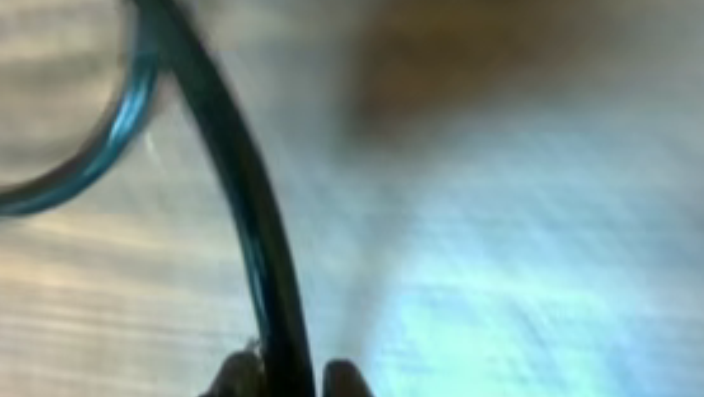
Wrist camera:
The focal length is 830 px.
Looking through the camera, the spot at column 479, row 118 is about 0.11 m away.
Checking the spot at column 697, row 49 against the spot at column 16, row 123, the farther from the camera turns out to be the spot at column 16, row 123.
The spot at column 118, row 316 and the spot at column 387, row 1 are 0.07 m apart.
